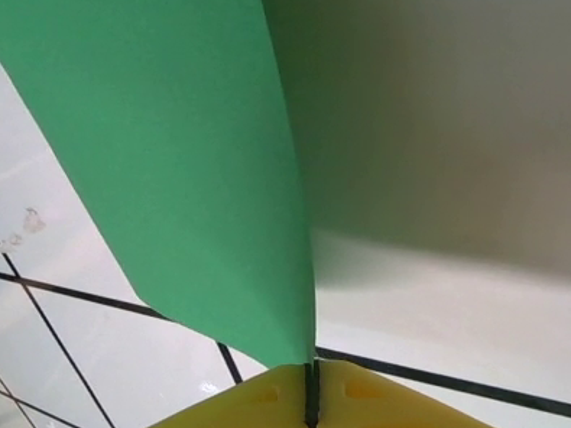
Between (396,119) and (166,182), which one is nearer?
(396,119)

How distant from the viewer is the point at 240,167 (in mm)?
95

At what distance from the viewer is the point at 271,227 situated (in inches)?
3.87

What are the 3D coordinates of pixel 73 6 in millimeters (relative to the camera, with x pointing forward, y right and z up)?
(102, -38, 38)

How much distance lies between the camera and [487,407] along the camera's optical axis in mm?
119

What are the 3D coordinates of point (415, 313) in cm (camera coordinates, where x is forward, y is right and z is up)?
(11.4, 2.6, -2.0)

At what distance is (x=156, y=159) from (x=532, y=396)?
0.086 meters

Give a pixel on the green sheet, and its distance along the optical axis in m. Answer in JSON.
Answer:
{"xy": [127, 75], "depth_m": 0.103}

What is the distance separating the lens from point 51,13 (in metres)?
0.108

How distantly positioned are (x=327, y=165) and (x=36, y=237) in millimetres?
125

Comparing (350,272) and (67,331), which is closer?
(350,272)

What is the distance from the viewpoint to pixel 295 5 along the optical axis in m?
0.089

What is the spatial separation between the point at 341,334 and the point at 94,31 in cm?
8.2

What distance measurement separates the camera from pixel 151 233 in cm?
13.1

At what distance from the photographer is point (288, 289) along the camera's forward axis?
106mm

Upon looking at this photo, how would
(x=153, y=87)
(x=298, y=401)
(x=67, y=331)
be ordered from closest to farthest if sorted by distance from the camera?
(x=298, y=401)
(x=153, y=87)
(x=67, y=331)

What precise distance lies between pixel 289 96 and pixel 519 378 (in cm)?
6.9

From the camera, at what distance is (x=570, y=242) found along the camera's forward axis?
87 millimetres
